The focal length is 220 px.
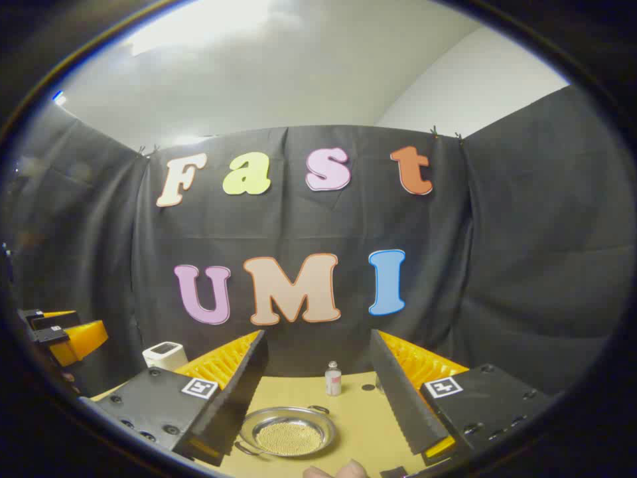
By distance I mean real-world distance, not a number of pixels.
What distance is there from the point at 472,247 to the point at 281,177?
3.258ft

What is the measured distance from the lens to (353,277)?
2.766ft

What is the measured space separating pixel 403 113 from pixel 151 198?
2.350 m

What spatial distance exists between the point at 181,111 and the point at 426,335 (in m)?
3.050

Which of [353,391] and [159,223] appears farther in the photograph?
[159,223]

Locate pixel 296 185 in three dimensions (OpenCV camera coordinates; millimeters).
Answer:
(-96, -261, 887)

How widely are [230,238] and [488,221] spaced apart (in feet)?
3.824

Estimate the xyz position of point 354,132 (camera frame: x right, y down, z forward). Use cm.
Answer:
(17.9, -60.8, 93.9)

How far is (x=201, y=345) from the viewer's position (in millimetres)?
735

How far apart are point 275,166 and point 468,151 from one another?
41.65 inches

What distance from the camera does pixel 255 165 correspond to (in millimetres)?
872

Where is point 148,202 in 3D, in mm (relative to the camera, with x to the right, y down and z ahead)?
(-796, -202, 754)

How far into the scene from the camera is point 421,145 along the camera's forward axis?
95.1 cm

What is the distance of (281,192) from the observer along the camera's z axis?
34.54 inches

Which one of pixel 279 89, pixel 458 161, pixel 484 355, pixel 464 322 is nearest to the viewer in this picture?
pixel 484 355

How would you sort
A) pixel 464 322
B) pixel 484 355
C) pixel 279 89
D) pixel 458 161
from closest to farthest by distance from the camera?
pixel 484 355 → pixel 464 322 → pixel 458 161 → pixel 279 89

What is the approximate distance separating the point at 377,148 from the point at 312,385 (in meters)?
1.271

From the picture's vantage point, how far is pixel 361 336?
0.810 meters

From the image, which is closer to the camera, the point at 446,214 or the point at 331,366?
the point at 331,366

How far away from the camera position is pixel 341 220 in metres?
0.874

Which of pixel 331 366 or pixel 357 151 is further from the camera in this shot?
pixel 357 151

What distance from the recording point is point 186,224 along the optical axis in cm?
75.9

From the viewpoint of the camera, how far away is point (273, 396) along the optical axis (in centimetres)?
61.2
